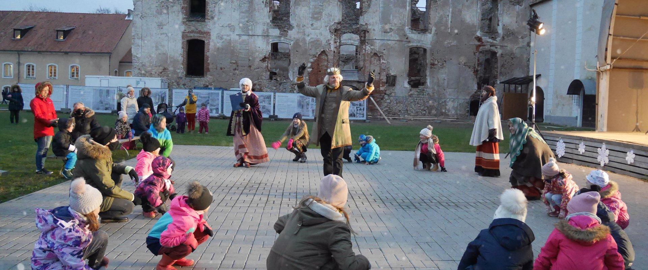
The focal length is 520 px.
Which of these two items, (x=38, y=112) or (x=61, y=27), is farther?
(x=61, y=27)

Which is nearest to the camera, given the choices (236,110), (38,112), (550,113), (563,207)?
(563,207)

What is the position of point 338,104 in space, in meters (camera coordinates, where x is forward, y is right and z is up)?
(7.73, 0.21, 0.45)

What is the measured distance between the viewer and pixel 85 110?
957 cm

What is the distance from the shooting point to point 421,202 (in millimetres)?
7734

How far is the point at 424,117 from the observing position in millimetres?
36875

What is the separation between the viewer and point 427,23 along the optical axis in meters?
37.4

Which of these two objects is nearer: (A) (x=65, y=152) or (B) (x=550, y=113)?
(A) (x=65, y=152)

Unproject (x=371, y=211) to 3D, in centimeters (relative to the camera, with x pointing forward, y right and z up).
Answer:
(704, 64, -103)

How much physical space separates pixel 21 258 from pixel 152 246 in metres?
1.24

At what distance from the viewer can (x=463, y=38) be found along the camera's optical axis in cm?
3747

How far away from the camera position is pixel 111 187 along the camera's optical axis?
565cm

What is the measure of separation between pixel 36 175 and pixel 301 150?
566 cm

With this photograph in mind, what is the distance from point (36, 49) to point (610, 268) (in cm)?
5512

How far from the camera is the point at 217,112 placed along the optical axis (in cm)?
3188

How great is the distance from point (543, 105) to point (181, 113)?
23.0 meters

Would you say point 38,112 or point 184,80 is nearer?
point 38,112

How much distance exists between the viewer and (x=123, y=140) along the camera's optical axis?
37.6 ft

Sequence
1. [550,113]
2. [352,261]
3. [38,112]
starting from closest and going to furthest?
[352,261]
[38,112]
[550,113]

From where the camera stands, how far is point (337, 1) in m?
36.7

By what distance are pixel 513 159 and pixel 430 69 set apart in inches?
1177

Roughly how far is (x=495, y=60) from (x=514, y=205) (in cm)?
3693

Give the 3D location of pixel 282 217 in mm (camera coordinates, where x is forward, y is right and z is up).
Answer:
(3543, -281, -563)
